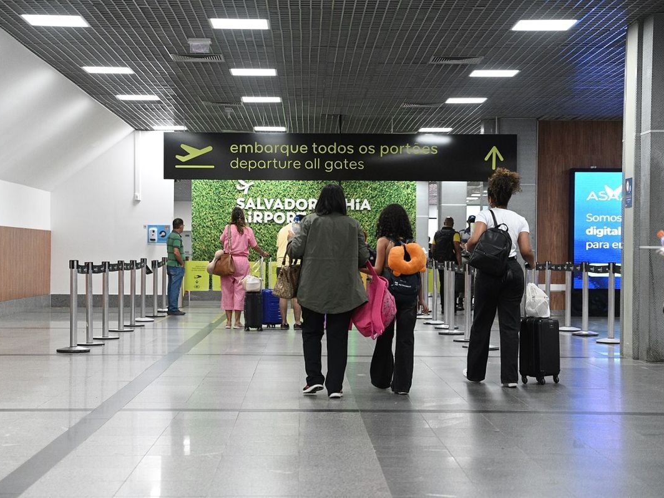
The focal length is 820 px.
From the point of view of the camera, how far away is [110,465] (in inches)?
166

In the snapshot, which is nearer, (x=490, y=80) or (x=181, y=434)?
(x=181, y=434)

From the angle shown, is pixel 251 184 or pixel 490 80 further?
pixel 251 184

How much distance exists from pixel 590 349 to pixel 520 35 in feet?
12.2

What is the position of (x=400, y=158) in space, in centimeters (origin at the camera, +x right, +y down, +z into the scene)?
(103, -137, 1250)

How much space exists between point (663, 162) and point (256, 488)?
6.56 meters

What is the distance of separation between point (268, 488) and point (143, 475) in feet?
2.20

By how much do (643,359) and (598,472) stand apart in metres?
5.01

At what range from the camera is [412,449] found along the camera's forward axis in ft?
15.1

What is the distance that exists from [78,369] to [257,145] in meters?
5.48

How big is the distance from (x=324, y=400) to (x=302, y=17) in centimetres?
429

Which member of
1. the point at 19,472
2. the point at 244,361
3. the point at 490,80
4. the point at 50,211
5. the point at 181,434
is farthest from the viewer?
the point at 50,211

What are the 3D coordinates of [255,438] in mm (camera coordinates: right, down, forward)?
(-452, 1119, 4856)

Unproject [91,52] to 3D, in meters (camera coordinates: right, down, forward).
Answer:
(-2.99, -2.45, 10.20)

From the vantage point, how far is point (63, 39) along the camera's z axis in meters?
9.57

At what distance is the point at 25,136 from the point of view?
13.3m

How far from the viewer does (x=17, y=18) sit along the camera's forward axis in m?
8.77

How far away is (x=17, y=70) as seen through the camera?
10.7 metres

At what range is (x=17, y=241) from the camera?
14995mm

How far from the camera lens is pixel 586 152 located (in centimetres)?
1508

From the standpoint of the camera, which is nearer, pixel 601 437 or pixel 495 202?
pixel 601 437

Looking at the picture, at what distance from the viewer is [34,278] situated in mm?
16134

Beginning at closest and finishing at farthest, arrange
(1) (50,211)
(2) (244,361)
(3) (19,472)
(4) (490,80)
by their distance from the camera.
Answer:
(3) (19,472)
(2) (244,361)
(4) (490,80)
(1) (50,211)
